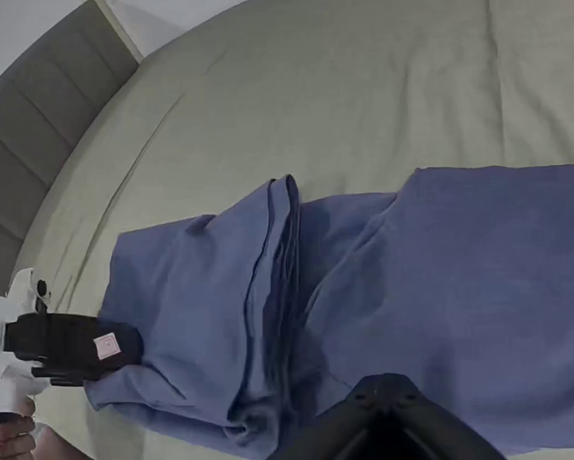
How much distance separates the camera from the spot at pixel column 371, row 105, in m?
0.285 meters.
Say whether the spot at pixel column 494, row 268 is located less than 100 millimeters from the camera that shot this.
Nope.
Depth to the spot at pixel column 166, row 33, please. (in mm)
1048 millimeters.
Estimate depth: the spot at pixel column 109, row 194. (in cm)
45.8 centimeters.
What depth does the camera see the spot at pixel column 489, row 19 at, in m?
0.304 meters.
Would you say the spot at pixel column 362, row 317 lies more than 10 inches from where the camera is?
Nope.
